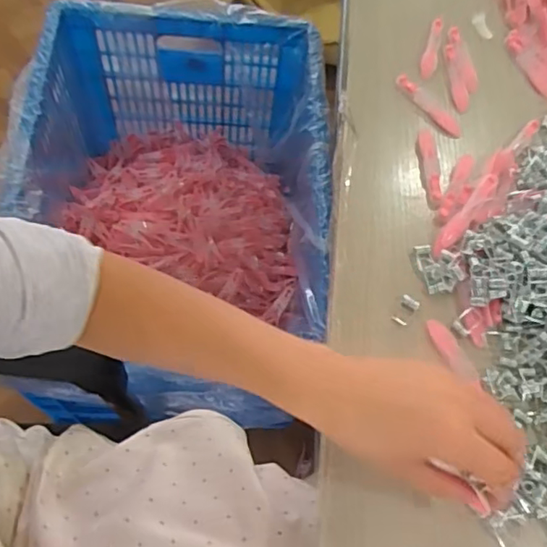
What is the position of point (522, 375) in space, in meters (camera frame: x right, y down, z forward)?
(0.184, 0.075, 0.414)

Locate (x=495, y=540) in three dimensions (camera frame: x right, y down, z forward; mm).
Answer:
(147, 177, 369)

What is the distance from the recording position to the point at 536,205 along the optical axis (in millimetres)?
462

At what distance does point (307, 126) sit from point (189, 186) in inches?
10.34

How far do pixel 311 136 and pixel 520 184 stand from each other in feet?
1.740

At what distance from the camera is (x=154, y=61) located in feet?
3.836

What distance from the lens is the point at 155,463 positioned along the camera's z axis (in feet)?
1.562

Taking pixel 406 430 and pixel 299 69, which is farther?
pixel 299 69

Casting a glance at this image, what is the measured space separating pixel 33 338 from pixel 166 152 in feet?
2.961

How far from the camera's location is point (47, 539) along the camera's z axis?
0.434m

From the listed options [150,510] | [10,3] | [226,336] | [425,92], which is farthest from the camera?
[10,3]

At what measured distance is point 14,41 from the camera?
158.9 cm

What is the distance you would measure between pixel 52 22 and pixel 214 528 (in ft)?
3.092

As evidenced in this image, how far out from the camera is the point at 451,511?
0.373 metres

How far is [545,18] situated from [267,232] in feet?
1.985

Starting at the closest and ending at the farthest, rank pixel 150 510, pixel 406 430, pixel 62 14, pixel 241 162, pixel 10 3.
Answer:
pixel 406 430 → pixel 150 510 → pixel 62 14 → pixel 241 162 → pixel 10 3

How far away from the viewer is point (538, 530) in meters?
0.370

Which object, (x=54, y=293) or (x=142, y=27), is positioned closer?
(x=54, y=293)

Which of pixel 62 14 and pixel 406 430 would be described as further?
pixel 62 14

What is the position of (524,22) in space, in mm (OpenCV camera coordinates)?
(266, -265, 598)

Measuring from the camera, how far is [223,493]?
431 millimetres

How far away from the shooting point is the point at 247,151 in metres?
1.355

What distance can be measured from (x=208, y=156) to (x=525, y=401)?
0.929 meters
